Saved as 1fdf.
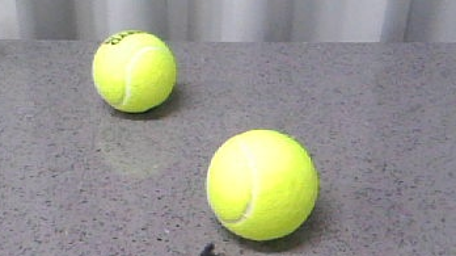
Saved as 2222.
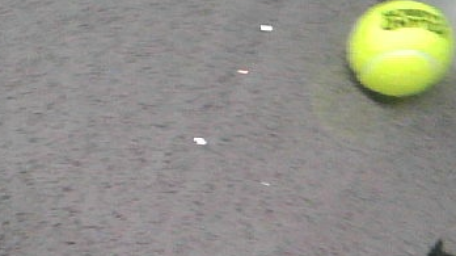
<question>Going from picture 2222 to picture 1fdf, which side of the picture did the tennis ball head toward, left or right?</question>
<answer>left</answer>
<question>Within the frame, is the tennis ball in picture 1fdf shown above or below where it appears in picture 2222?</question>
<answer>below</answer>
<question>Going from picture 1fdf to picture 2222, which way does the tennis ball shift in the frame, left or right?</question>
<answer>right</answer>
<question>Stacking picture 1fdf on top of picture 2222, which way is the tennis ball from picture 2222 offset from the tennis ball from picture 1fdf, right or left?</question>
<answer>right</answer>
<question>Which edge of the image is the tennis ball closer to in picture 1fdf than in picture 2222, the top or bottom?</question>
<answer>bottom</answer>
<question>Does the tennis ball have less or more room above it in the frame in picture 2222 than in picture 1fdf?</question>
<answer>less</answer>
